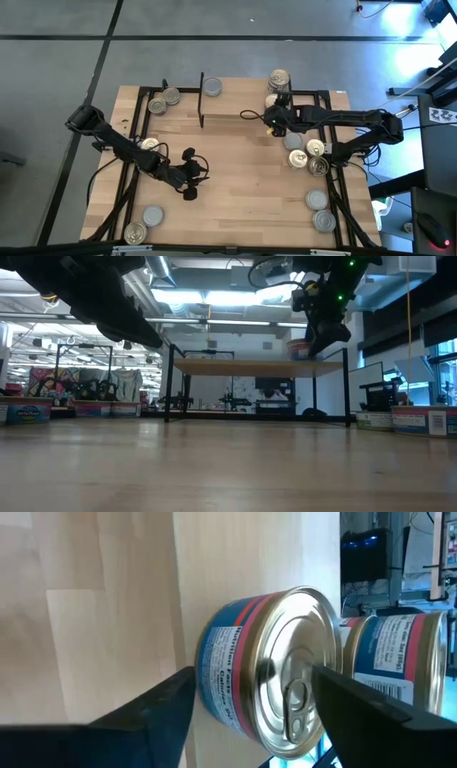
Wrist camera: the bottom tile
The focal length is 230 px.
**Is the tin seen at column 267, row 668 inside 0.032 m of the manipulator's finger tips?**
Yes

